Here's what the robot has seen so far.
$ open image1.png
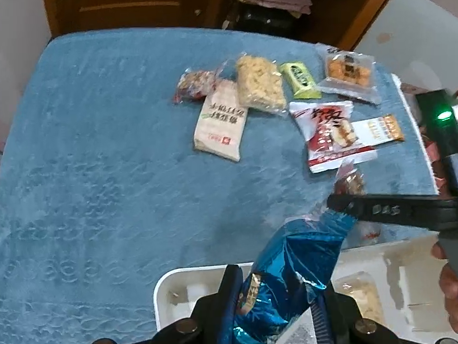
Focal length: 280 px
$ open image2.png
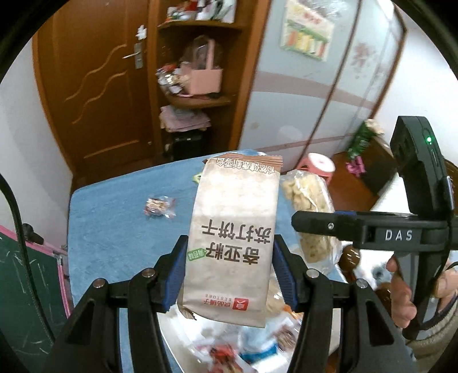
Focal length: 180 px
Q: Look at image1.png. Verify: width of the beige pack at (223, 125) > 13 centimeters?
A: No.
